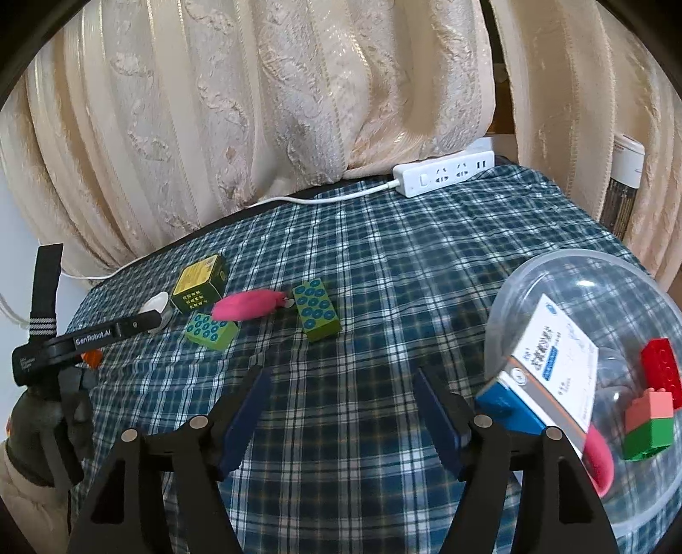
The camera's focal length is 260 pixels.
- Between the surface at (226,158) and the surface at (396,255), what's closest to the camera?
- The surface at (396,255).
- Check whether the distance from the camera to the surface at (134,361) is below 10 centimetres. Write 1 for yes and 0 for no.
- 0
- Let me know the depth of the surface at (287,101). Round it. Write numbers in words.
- Twenty-eight centimetres.
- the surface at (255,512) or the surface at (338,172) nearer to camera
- The surface at (255,512).
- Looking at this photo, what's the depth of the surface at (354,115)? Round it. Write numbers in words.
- Thirty-three centimetres.
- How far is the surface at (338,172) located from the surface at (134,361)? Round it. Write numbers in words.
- Forty-two centimetres.
